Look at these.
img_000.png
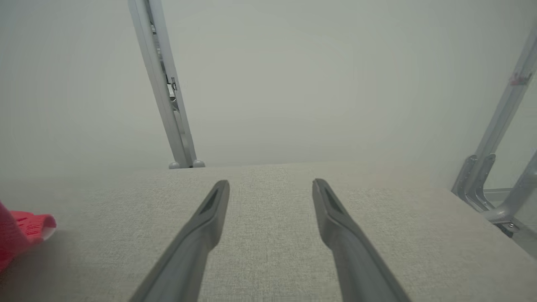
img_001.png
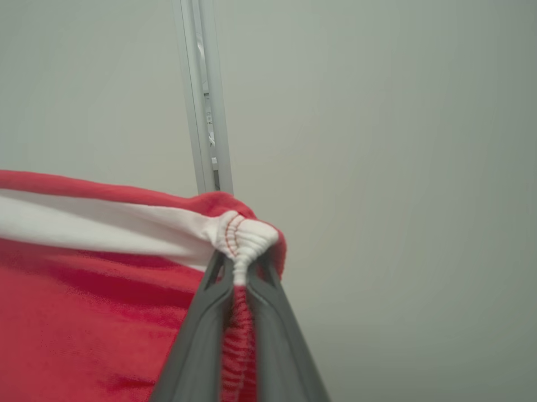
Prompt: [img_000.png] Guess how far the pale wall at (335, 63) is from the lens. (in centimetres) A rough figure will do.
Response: The camera is 56 centimeters from the pale wall at (335, 63).

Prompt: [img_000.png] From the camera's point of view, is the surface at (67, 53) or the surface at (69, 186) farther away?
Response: My answer is the surface at (67, 53).

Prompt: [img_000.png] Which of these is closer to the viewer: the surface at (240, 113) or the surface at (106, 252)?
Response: I'd say the surface at (106, 252).

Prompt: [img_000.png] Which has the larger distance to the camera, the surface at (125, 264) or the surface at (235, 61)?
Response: The surface at (235, 61), by depth.

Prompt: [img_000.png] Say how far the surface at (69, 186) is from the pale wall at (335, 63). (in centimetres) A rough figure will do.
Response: roughly 65 centimeters

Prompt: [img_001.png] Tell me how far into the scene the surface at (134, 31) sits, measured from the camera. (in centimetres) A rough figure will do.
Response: It's about 53 centimeters away.

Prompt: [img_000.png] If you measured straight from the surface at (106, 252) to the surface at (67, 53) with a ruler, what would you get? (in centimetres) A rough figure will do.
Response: Best guess: 60 centimeters.

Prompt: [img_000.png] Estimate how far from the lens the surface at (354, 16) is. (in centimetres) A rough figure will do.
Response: Looks like 51 centimeters.

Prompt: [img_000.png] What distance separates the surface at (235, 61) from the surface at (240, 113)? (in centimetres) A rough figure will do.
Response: That's roughly 15 centimeters.

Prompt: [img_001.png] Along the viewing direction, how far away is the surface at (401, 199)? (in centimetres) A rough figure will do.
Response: It's 53 centimeters away.

